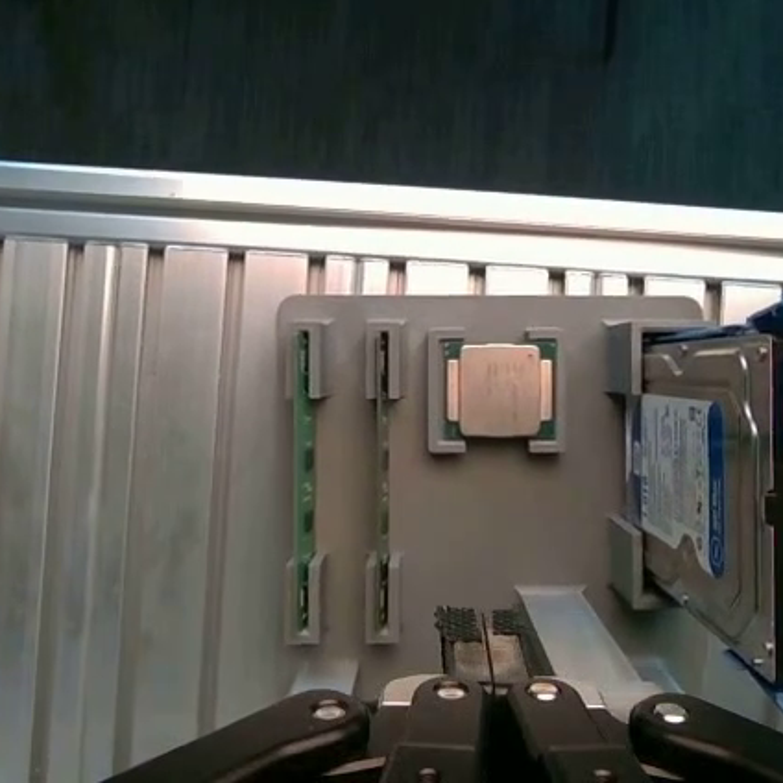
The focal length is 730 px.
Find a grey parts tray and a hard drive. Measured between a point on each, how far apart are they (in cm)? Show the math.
Grey parts tray: at (482, 516), depth ≈ 35.2 cm
Hard drive: at (734, 497), depth ≈ 23.0 cm
Gap across the image ≈ 8.1 cm
Depth gap = 35.2 − 23.0 = 12.2 cm
Total distance = √(gap across the image² + depth gap²) = √(8.1² + 12.2²) = 14.6 cm
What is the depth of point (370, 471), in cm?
35.1
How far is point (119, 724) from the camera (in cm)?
34.8
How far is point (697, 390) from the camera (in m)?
0.262
